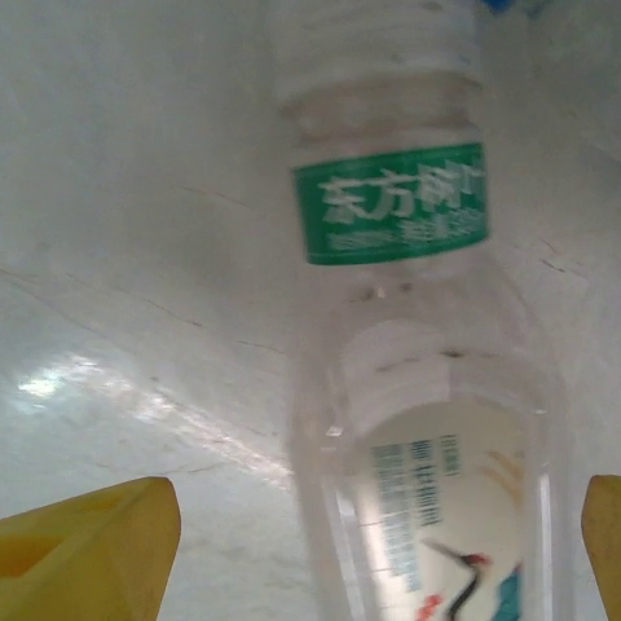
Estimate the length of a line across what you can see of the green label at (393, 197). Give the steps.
Real size ≈ 1.8 cm
Opposite edges: (387, 154), (402, 258)
Apparent size = √((402 - 387)² + (258 - 154)²) = 105 px
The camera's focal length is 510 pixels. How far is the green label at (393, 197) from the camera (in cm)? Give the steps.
Distance = focal length × real size / apparent size = 510 × 1.8 / 105 = 8.7 cm
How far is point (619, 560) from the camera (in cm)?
8.1
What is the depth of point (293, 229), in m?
0.132
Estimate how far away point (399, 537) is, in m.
0.094
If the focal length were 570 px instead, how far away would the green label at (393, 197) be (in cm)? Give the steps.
Distance = focal length × real size / apparent size = 570 × 1.8 / 105 = 9.8 cm
